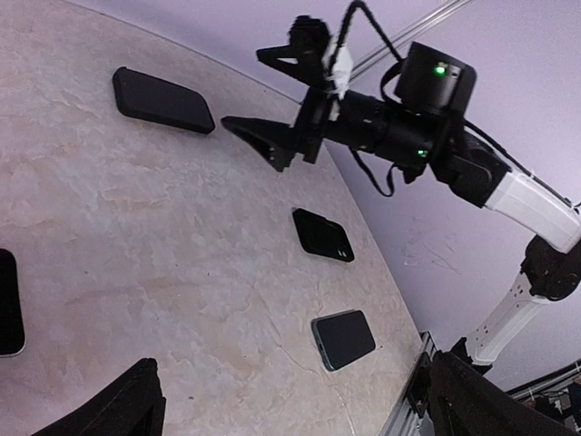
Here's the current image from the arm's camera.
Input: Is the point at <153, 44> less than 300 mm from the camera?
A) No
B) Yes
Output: A)
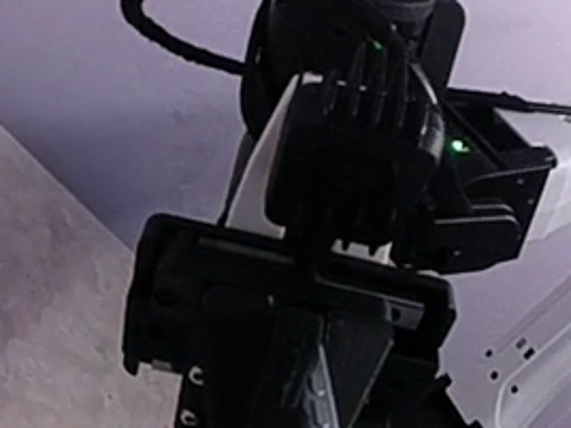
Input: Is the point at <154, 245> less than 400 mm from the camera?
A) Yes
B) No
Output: A)
